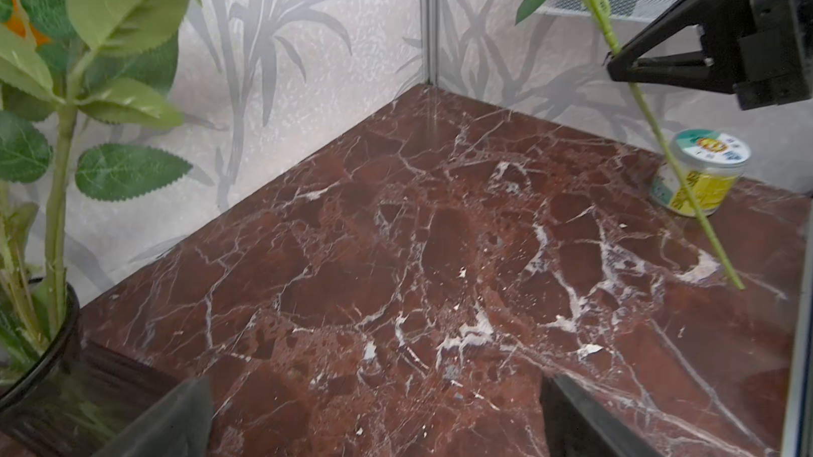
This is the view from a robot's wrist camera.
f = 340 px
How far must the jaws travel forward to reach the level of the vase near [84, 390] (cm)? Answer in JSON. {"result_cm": 9.8}
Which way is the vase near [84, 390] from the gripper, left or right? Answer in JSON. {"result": "left"}
